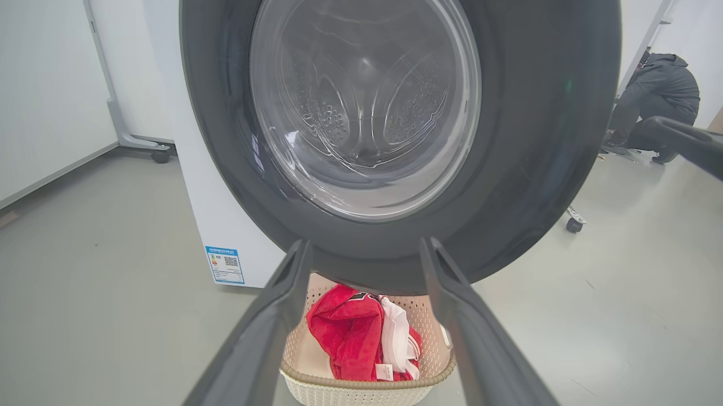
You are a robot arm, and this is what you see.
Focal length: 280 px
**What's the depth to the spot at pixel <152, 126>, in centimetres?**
98.8 cm

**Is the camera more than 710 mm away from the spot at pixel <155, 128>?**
Yes

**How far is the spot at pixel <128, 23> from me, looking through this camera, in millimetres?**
796 mm

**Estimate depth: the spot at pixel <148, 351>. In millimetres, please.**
444 mm

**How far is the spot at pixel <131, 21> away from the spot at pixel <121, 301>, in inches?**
33.6 in

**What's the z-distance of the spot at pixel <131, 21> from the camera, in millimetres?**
791 mm

